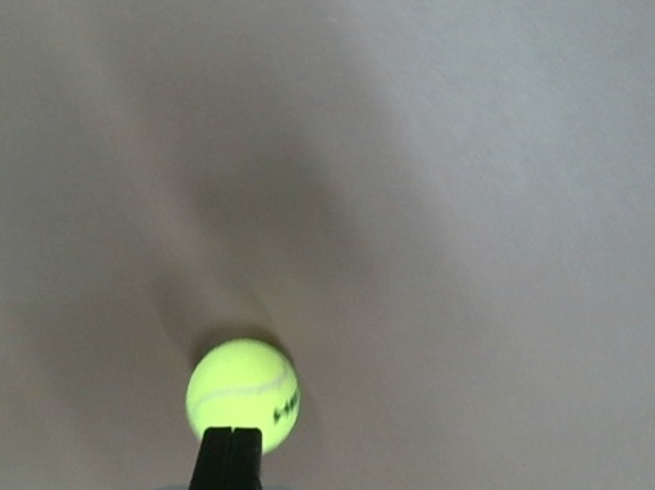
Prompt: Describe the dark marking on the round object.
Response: Partly visible black lettering

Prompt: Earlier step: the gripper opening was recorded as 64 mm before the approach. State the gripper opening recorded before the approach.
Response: The gripper opening was recorded as 64 mm.

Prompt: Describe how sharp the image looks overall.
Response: Soft and slightly blurry

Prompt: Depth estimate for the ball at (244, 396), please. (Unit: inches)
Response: Roughly 12.6 in.

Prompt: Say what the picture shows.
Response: A yellow-green tennis ball sits on a plain greyish surface, with black gripper fingers in front of it at the bottom of the view.

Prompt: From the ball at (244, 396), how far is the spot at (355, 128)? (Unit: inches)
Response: 6.4 in

